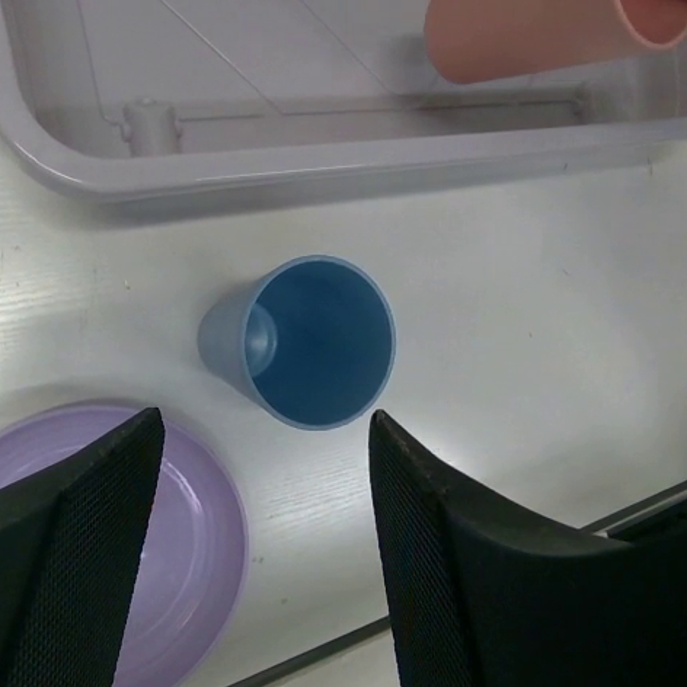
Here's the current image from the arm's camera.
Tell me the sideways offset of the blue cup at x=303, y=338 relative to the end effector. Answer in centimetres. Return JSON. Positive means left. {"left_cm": -1.7}
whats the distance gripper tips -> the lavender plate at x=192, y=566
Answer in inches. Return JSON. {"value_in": 10.9}
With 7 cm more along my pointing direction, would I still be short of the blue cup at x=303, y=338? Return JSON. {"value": true}
